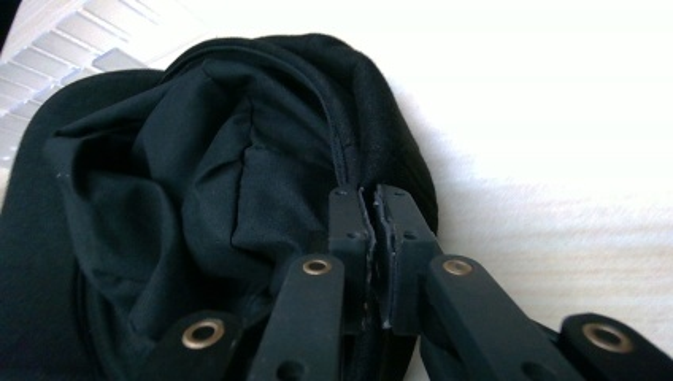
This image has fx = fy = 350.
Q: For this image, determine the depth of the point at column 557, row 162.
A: 5.5 in
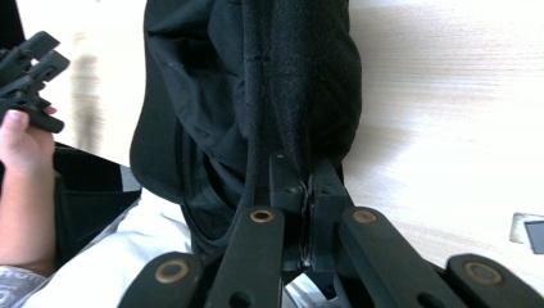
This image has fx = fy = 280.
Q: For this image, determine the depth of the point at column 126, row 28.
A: 14.1 in
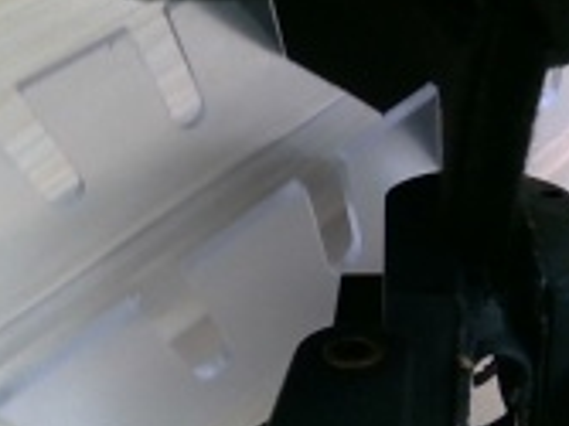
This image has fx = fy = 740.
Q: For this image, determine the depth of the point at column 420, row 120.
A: 6.3 in
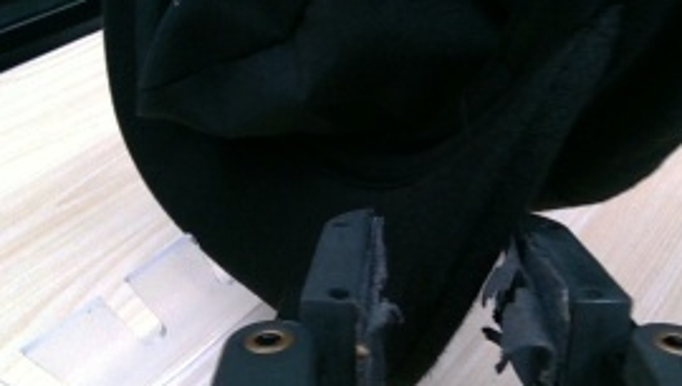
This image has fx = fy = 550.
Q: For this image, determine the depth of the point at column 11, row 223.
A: 13.2 in
